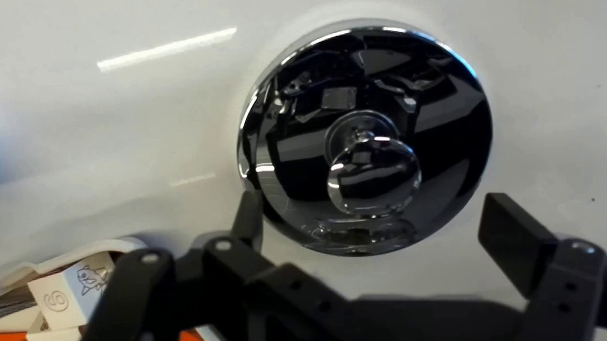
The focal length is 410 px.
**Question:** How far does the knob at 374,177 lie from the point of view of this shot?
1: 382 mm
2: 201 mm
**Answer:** 2

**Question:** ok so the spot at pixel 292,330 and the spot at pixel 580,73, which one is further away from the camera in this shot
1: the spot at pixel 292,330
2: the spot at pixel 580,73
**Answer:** 2

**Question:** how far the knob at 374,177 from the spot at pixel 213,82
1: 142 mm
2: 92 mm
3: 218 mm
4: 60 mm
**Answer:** 2

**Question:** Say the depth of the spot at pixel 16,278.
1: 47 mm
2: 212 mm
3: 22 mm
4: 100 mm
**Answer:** 2

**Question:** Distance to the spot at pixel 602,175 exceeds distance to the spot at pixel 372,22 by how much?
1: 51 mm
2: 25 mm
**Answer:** 1

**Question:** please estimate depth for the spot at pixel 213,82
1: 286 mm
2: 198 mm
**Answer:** 2

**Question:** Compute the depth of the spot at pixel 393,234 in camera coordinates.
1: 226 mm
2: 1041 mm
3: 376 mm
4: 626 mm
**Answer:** 1

